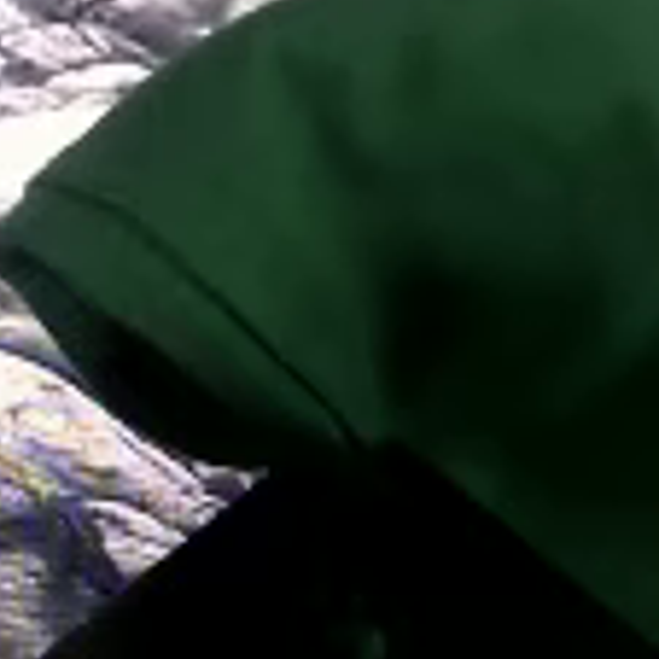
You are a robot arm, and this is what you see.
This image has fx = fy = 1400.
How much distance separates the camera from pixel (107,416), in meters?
It's roughly 0.197 m from the lens.
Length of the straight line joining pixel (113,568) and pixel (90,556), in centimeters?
0.5 cm or so.
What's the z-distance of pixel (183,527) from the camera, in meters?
0.211 m.
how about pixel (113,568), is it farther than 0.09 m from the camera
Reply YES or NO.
YES
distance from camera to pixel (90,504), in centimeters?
Pixel (90,504) sits about 20.1 cm away.
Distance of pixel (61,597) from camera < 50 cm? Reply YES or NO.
YES
